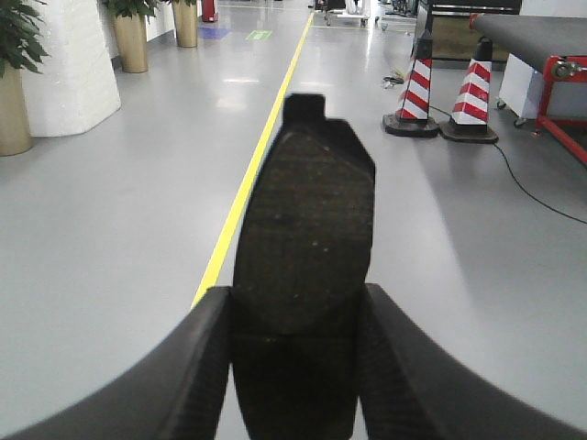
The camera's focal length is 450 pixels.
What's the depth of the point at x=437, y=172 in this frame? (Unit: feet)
8.6 feet.
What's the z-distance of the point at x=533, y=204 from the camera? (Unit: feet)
7.6 feet.
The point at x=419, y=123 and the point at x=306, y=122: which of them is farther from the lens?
The point at x=419, y=123.
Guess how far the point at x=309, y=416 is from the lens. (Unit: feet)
0.5 feet.
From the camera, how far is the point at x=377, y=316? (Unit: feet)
0.3 feet.
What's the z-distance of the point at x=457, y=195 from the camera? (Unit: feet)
7.8 feet.
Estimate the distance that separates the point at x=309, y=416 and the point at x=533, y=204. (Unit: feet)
8.2 feet.
